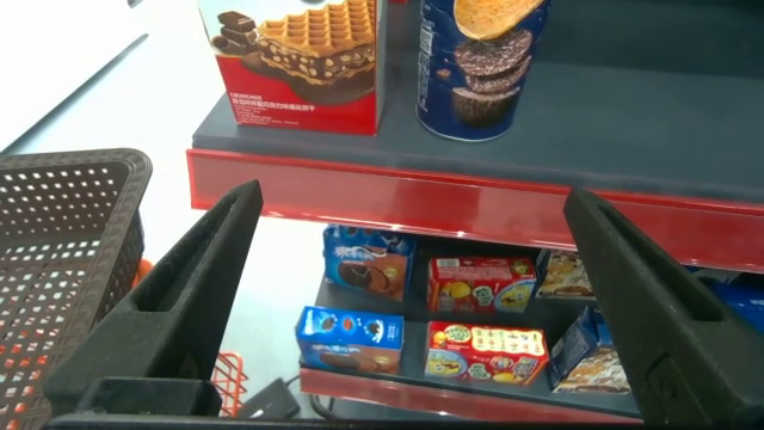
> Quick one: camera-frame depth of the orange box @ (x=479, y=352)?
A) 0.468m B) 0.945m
A)
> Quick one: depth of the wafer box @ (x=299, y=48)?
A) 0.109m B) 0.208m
B)
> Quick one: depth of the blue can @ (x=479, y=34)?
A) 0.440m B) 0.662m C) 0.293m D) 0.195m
D)
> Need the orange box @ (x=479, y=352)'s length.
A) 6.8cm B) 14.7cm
B)
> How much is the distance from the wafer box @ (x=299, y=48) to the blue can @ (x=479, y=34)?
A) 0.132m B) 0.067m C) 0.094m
C)
